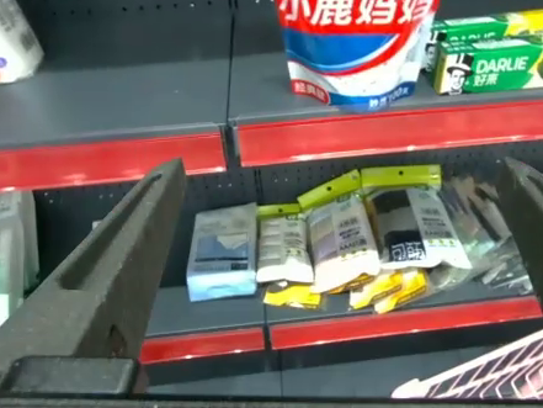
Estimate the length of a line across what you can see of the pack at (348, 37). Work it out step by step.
Real size ≈ 12.4 cm
Edge pixels: (283, 37), (427, 37)
Size in pixels = 427 - 283 = 144 px
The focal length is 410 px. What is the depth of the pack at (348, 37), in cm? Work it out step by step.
Distance = focal length · real size / size in pixels = 410 · 12.4 / 144 = 35.3 cm
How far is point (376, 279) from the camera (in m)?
0.681
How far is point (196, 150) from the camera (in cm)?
37.4
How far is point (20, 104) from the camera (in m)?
0.425
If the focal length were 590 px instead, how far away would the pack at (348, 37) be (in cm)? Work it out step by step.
Distance = focal length · real size / size in pixels = 590 · 12.4 / 144 = 50.8 cm
